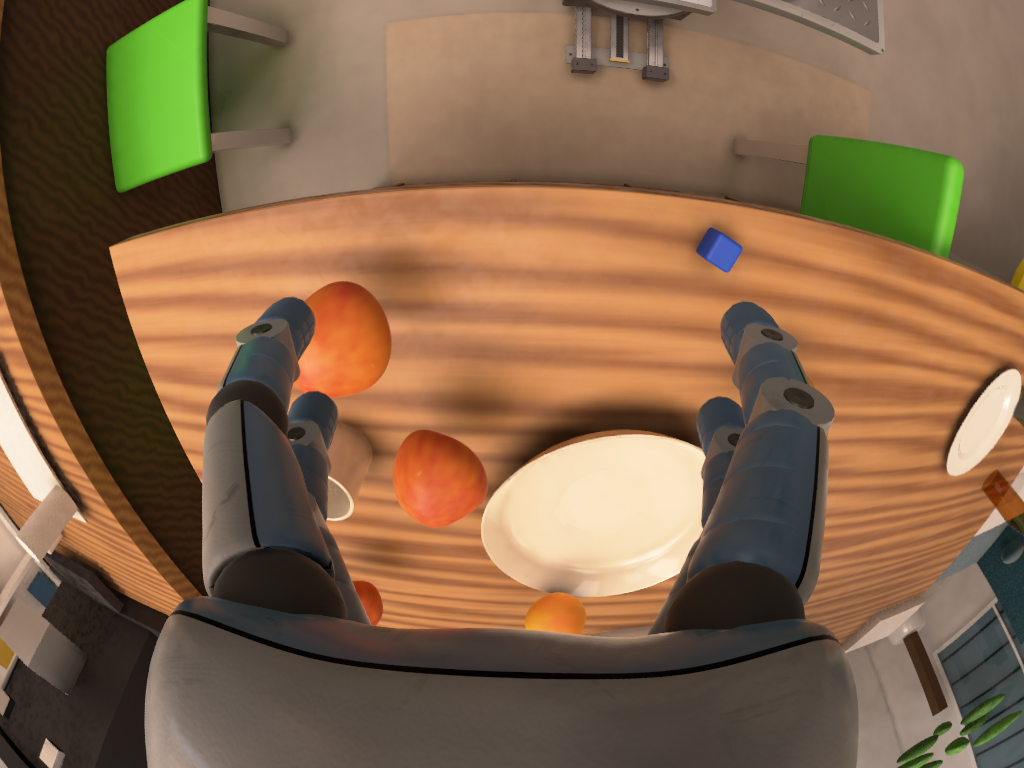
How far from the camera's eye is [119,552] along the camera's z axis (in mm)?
859

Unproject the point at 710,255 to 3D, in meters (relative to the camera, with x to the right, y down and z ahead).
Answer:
(0.176, -0.114, 0.335)

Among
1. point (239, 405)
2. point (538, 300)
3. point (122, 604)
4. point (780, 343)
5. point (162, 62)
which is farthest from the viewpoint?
point (122, 604)

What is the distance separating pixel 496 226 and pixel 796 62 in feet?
4.698

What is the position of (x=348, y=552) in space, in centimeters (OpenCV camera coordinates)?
(-27.6, 28.4, 63.6)

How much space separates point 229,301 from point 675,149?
126.5 centimetres

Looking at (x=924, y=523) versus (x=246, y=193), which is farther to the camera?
(x=246, y=193)

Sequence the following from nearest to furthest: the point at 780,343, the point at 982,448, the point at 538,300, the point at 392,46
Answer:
the point at 780,343
the point at 538,300
the point at 982,448
the point at 392,46

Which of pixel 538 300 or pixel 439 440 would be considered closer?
pixel 439 440

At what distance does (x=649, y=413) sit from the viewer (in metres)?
0.463

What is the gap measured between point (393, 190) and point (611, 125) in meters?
1.037

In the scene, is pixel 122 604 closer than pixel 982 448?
No

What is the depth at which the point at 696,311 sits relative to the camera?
395 millimetres

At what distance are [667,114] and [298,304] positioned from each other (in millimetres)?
1343

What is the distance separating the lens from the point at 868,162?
497mm

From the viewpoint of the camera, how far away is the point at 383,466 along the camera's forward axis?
521mm

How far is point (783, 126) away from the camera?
101.5 centimetres

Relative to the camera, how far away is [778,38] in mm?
851

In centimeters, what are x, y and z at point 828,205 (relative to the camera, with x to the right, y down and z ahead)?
(65.3, -36.8, 64.4)

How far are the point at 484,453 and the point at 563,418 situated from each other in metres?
0.106

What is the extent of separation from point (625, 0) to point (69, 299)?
1567 millimetres

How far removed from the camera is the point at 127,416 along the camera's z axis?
0.854 meters

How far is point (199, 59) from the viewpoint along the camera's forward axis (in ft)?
1.882
